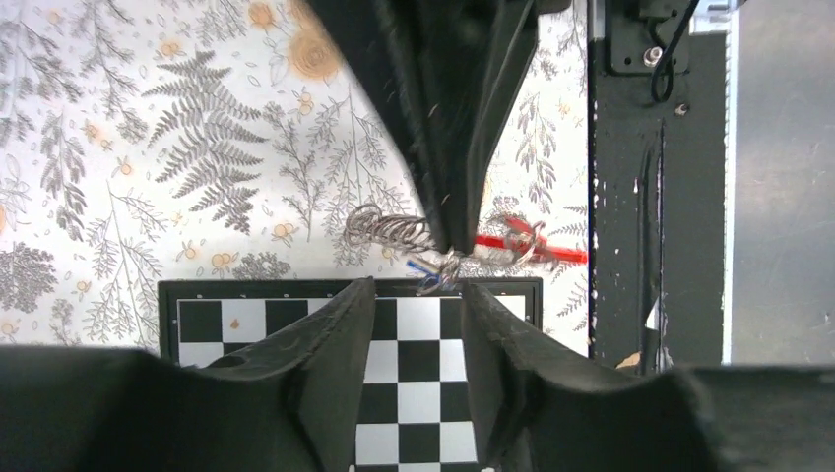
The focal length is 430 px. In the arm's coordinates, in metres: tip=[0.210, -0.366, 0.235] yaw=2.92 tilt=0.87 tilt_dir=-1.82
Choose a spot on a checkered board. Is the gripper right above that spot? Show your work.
Checkered board: pixel (219, 315)
Going straight down, the gripper lands at: (407, 261)
Error right in the picture ~ -0.154 m
Error up in the picture ~ -0.044 m
Picture right, in the arm's axes = (cos(yaw), sin(yaw)) = (cos(2.92), sin(2.92)) = (-0.976, 0.220)
Picture up, in the arm's axes = (-sin(yaw), cos(yaw)) = (-0.220, -0.976)
Move = error right * picture right + error up * picture up = -0.154 * (-0.976, 0.220) + (-0.044) * (-0.220, -0.976) = (0.160, 0.009) m
Target = tip + move = (0.210, -0.366) + (0.160, 0.009) = (0.370, -0.357) m
Length of the move = sqrt(0.160**2 + 0.009**2) = 0.160 m
Lined up (within 0.02 m)? 0.160 >= 0.02, so no
